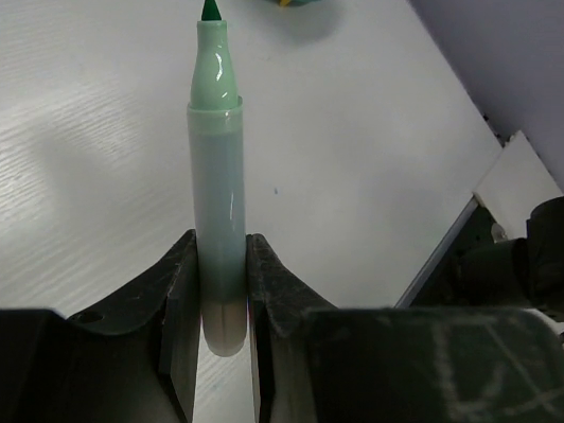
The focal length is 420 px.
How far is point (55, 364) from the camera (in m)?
0.033
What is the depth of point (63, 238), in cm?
23.5
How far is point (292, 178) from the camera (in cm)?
33.7
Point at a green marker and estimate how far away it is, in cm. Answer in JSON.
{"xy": [215, 108], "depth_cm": 10.3}
